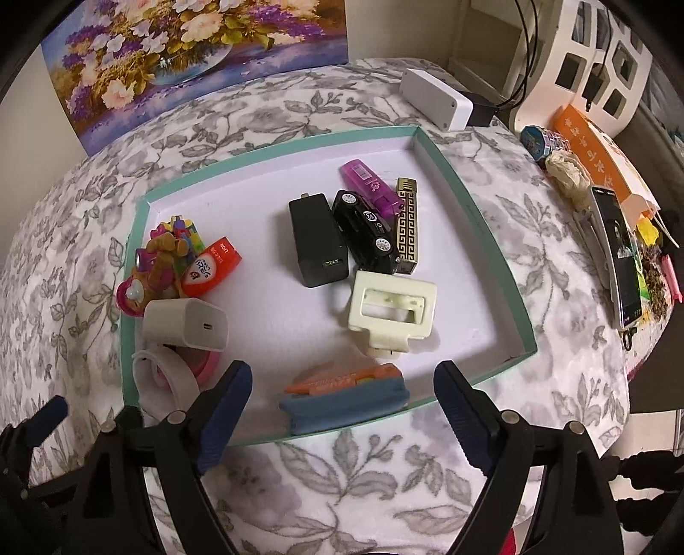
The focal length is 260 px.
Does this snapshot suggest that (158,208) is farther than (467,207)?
Yes

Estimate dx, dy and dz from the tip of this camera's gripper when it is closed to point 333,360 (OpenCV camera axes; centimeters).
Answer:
(-0.6, 0.7, 3.8)

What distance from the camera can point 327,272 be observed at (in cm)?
17.0

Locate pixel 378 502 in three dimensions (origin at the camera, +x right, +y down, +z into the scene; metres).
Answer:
(0.025, 0.139, 0.132)

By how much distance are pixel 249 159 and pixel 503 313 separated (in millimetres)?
251

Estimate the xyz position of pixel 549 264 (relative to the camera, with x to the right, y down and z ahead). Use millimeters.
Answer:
(198, -28, 191)

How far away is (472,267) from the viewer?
0.616 ft

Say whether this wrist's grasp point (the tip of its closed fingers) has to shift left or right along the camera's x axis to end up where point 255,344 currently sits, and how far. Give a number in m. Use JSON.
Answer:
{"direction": "left", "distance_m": 0.060}

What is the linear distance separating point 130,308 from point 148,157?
0.256 meters

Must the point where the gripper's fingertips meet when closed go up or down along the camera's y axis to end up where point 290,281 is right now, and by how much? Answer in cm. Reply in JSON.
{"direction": "up", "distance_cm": 4.6}

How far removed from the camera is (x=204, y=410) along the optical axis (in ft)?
0.243

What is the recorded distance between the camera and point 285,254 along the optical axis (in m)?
0.196

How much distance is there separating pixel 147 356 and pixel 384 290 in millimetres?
155

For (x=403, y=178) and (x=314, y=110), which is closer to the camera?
(x=403, y=178)

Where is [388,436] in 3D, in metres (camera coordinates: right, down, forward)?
(0.031, 0.093, 0.150)

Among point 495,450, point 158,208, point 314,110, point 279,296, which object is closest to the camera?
point 495,450

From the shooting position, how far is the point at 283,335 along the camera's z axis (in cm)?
17.4

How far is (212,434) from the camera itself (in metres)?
0.070

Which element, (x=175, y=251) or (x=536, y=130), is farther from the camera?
(x=536, y=130)

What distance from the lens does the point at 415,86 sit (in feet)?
0.823

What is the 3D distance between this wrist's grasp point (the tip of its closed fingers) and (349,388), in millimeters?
15

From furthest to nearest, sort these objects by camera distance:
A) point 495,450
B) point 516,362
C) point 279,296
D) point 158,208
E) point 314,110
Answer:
point 314,110
point 158,208
point 279,296
point 516,362
point 495,450

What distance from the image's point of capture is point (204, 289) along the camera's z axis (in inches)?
6.86

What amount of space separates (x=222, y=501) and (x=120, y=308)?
161 millimetres

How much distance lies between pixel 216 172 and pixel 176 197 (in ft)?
0.168

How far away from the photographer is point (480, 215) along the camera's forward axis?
17.4 cm

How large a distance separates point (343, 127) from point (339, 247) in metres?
0.194
